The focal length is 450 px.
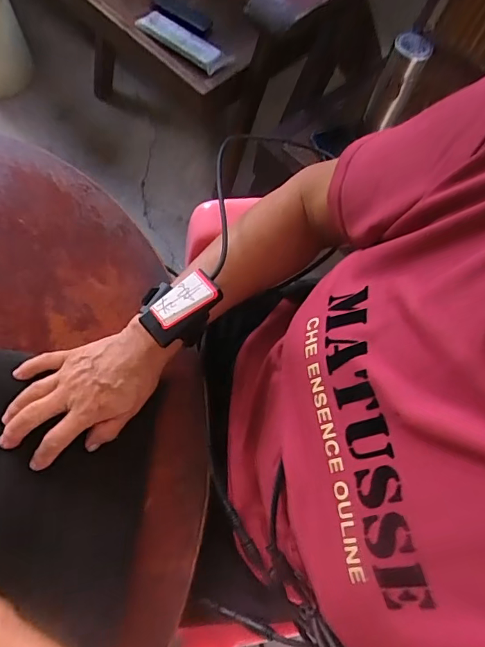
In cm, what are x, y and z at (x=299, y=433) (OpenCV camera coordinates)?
(4.1, 7.8, 32.4)

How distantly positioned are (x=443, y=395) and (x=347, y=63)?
76.4cm

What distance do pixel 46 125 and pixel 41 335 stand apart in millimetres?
865

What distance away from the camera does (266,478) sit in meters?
0.394

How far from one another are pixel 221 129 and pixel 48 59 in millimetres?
577

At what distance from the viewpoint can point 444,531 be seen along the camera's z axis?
0.223 m

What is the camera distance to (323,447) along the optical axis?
0.297 metres

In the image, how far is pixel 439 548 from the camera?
22.4 centimetres

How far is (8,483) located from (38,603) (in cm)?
10.3

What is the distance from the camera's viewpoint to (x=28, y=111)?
3.666 feet

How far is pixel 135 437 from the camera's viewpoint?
44.8 centimetres

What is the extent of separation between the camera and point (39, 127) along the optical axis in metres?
1.128

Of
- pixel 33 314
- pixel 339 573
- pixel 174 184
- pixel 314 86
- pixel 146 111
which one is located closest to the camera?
pixel 339 573

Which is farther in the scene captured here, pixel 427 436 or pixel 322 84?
pixel 322 84

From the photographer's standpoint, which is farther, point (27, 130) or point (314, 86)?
point (27, 130)

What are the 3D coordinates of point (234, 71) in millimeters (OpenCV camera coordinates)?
(-15, -462, 831)

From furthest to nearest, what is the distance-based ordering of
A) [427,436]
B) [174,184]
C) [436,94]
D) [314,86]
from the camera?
1. [174,184]
2. [436,94]
3. [314,86]
4. [427,436]

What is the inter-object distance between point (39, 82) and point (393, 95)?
0.968 metres

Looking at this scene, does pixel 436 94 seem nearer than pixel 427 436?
No

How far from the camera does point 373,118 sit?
76.3 centimetres

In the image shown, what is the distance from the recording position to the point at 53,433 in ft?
1.302

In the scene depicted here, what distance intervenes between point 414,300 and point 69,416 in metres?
0.302

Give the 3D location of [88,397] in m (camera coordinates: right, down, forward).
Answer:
(-0.136, 0.066, 0.402)
